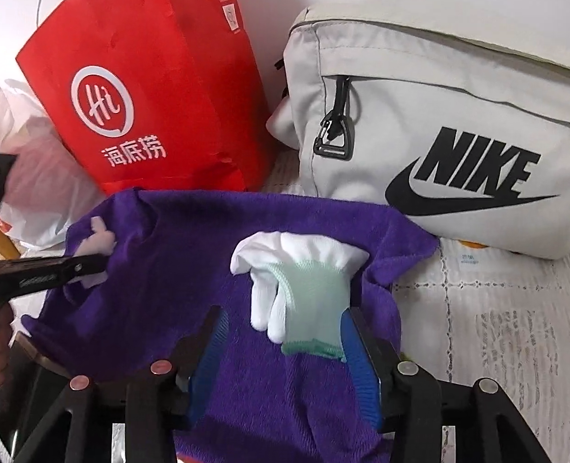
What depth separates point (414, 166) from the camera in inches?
7.07

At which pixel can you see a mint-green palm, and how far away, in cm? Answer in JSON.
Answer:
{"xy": [306, 291], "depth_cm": 15.4}

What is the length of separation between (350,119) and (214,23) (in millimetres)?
144

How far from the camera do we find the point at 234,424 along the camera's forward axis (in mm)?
159

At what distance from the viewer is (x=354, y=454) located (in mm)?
109

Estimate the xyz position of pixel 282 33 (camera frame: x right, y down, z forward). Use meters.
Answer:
(-0.002, -0.221, 0.261)

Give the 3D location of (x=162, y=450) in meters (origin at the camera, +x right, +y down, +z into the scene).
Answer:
(-0.027, 0.047, 0.044)

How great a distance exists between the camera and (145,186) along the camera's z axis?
0.30 m

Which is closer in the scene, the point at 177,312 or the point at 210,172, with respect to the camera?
the point at 177,312

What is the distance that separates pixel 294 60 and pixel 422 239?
17.8 centimetres

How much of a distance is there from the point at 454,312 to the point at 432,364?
44 millimetres

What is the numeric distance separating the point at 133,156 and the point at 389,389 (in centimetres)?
30.0

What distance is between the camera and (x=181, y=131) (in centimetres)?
22.7

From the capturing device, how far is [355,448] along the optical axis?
112 millimetres

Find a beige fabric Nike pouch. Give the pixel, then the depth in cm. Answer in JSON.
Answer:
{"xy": [453, 135], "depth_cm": 15.8}

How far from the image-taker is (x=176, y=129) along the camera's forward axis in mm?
225

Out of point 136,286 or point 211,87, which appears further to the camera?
point 136,286

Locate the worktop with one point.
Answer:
(522, 342)

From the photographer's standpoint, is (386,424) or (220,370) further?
(220,370)

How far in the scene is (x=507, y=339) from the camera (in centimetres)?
15.1
